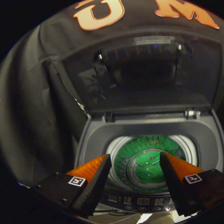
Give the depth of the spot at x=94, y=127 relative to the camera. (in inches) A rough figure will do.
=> Approximately 18 in.
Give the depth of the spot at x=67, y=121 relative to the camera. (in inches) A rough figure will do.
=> Approximately 31 in.
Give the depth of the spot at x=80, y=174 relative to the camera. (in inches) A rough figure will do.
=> Approximately 4 in.
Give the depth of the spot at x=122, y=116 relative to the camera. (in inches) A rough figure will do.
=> Approximately 15 in.
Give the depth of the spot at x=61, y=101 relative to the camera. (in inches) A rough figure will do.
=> Approximately 28 in.
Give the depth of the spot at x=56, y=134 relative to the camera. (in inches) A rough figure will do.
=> Approximately 25 in.
